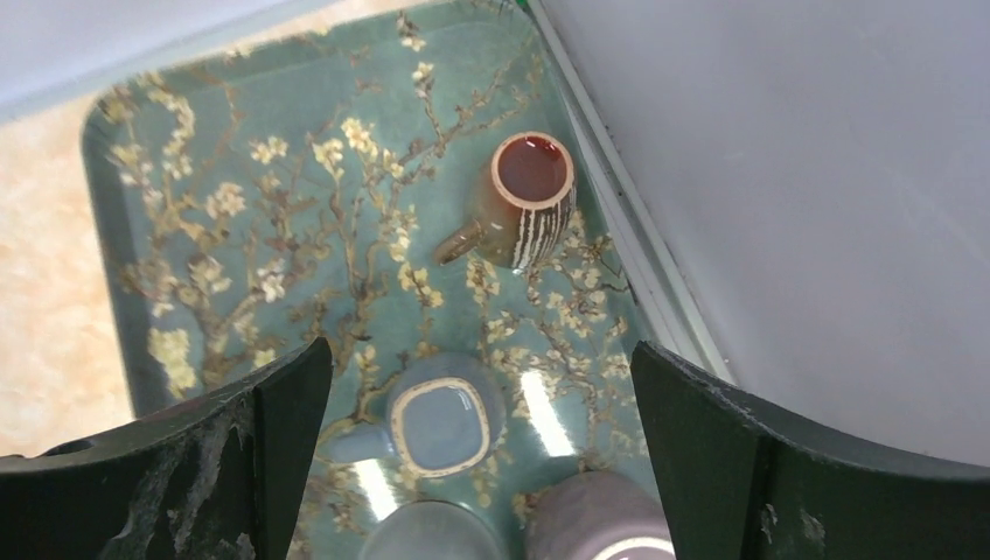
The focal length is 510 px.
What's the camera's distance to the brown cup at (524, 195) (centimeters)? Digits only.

25.0

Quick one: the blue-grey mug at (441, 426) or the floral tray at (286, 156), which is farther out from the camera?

floral tray

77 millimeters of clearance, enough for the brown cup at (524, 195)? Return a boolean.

True

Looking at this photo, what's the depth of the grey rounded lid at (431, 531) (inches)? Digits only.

11.7

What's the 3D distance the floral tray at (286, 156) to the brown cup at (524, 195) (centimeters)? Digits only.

18.2

